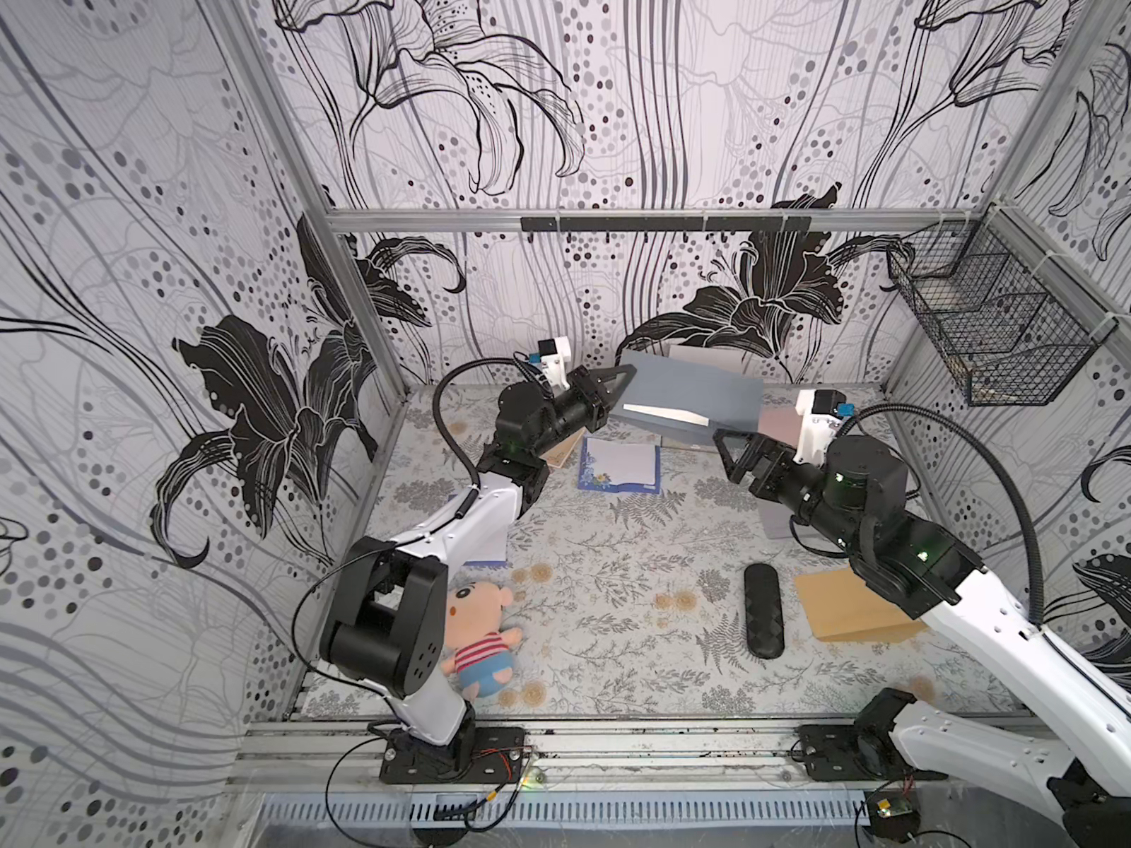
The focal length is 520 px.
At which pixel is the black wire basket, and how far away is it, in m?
(994, 305), 0.912 m
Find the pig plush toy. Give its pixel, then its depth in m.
(480, 661), 0.781 m
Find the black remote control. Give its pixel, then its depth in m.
(761, 579), 0.907 m
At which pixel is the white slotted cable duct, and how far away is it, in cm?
(270, 805), 72.1 cm
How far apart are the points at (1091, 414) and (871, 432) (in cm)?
42.4
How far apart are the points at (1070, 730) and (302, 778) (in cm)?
92.7
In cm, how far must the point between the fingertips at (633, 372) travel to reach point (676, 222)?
34.3
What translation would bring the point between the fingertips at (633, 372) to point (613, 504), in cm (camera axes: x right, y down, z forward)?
-3.4, 23.3, 25.3
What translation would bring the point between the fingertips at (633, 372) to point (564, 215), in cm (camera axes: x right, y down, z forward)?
-12.1, -30.4, 15.9
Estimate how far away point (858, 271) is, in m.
1.048
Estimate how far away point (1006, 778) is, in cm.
50.9
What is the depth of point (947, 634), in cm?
47.4
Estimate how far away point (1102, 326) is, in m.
0.691
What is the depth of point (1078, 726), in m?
0.410
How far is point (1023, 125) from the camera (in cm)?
82.8
